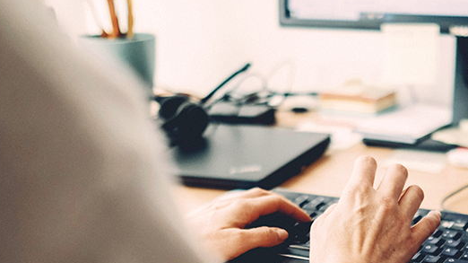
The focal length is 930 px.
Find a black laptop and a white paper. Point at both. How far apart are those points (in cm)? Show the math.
Black laptop: pixel (247, 156), depth ≈ 117.1 cm
White paper: pixel (405, 124), depth ≈ 131.5 cm
Difference in the image plane ≈ 21.3 cm
Depth difference = 131.5 - 117.1 = 14.4 cm
Straight-line distance = sqrt(difference in the image plane^2 + depth difference^2) = sqrt(21.3^2 + 14.4^2) = 25.7 cm
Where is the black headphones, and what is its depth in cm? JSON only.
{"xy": [187, 116], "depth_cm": 122.0}
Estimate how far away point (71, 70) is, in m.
0.571
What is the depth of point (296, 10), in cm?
133.5
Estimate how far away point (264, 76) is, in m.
1.564
